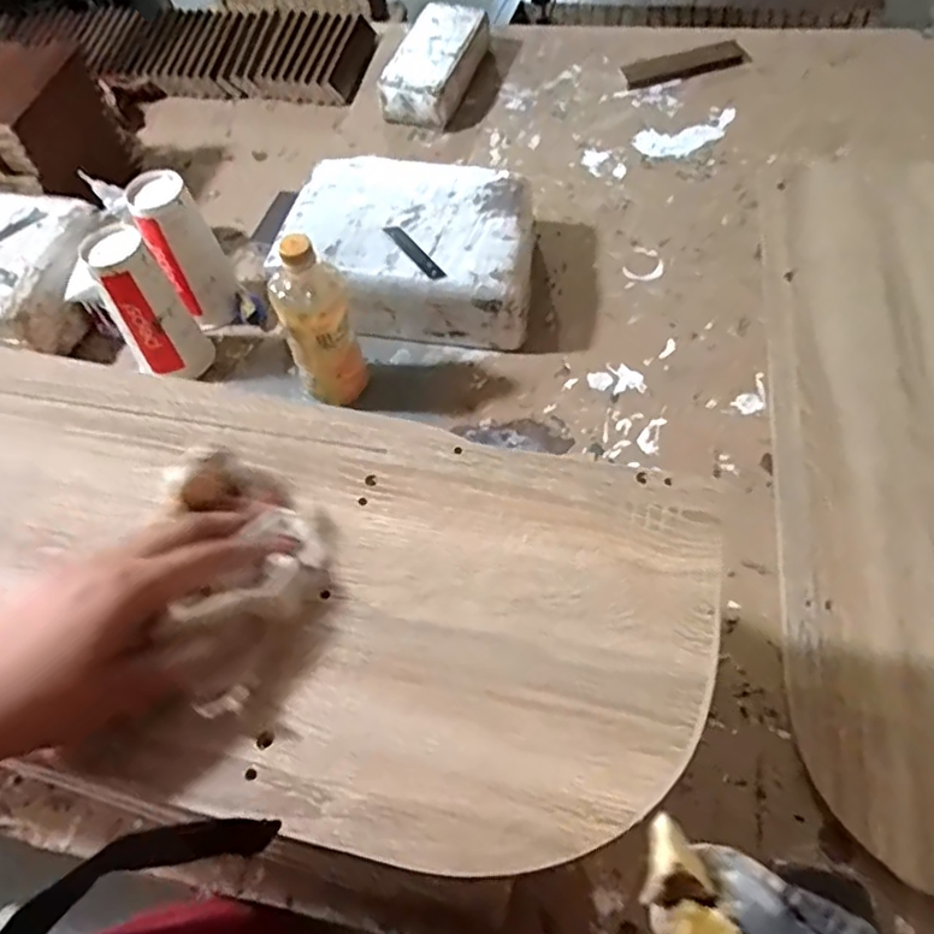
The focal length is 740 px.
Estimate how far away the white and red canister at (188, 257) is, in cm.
83.5
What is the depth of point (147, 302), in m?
0.76
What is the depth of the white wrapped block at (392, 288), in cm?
83.8
